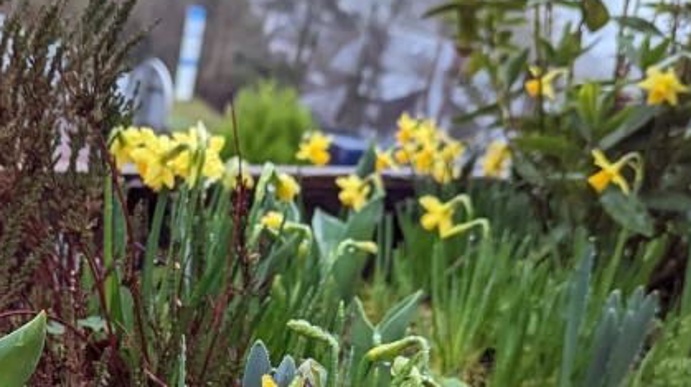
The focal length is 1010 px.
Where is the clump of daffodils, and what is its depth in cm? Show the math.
Pixel: (170, 155)
Endpoints: (109, 147), (235, 175)
Size in the image = √((235 - 109)² + (175 - 147)²) = 129 px
Physical size ≈ 10.7 cm
Distance from the camera = focal length · physical size / size in the image = 1010 · 10.7 / 129 = 83.8 cm
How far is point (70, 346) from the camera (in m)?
0.71
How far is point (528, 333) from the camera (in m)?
1.02
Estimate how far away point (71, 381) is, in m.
0.73
